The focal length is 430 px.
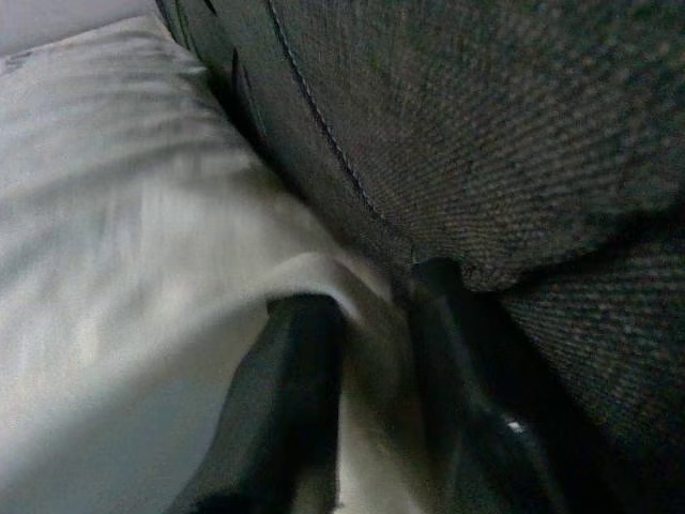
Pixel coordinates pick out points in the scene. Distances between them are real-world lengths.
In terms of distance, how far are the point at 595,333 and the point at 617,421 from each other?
0.048 feet

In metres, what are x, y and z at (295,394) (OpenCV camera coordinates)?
(-0.007, 0.021, 0.063)

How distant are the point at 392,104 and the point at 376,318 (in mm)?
40

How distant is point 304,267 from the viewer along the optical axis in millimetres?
92

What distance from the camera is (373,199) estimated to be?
112mm

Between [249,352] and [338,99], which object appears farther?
[338,99]

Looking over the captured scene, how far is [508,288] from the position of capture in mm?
71

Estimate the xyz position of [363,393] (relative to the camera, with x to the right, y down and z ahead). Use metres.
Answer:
(0.004, 0.029, 0.088)

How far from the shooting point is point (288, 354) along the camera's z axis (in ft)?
0.222

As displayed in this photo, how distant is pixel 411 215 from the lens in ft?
0.302

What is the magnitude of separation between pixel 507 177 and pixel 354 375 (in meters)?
0.048

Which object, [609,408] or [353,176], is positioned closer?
[609,408]

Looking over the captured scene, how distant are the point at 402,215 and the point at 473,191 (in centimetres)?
3.1

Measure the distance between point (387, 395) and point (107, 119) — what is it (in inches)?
10.43

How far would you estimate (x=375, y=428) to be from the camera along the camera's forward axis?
0.290ft

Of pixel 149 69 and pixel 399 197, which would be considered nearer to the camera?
pixel 399 197

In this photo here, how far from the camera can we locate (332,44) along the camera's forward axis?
0.287 ft

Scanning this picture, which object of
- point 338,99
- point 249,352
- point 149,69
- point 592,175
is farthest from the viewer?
point 149,69

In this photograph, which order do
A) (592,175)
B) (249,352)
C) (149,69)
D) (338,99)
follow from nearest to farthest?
(592,175) → (249,352) → (338,99) → (149,69)

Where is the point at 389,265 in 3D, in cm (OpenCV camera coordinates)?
(1.3, 0.4, 12.3)

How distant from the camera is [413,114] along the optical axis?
0.233ft

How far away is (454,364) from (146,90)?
0.343 m

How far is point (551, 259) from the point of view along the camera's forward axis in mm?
59
